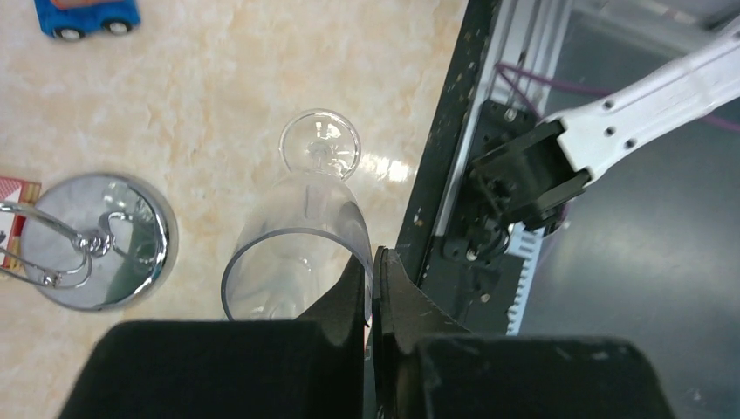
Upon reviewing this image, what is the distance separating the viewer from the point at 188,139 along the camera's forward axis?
41.8 cm

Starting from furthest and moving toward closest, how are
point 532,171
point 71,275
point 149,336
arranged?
1. point 71,275
2. point 532,171
3. point 149,336

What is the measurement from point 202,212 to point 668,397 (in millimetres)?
607

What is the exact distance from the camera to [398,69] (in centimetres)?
45.4

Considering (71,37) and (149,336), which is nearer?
(149,336)

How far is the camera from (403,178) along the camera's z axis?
44.5 cm

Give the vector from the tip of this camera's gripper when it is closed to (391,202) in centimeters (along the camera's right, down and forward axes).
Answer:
(1.8, -2.7, 29.2)

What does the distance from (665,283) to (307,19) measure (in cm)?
55.4

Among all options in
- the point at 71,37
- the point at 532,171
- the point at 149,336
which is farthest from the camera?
the point at 71,37

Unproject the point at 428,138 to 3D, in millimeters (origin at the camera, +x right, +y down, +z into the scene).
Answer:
(64, -87, 463)

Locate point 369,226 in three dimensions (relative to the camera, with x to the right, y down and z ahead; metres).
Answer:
(-0.008, 0.020, 0.437)

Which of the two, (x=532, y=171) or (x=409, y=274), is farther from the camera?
(x=409, y=274)

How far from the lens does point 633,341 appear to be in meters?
0.466

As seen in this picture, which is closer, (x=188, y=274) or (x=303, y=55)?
(x=188, y=274)

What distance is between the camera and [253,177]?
42.5 cm

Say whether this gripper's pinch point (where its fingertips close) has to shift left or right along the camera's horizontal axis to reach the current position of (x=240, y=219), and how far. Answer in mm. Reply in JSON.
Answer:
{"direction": "left", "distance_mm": 151}

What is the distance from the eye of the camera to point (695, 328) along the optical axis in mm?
478

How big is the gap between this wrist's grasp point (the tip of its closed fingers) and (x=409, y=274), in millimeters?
308

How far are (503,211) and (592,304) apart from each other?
9.19 inches

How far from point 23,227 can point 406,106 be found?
423 millimetres

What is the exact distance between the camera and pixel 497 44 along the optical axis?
469mm

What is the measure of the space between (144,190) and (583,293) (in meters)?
0.517

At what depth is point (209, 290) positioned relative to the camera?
0.411 metres

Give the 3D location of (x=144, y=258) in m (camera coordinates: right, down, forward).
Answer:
(-0.241, 0.051, 0.388)

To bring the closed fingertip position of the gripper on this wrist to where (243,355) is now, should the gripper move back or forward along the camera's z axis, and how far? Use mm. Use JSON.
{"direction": "back", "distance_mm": 117}

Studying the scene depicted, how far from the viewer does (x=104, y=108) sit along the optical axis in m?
0.410

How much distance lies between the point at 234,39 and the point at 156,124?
13.0 cm
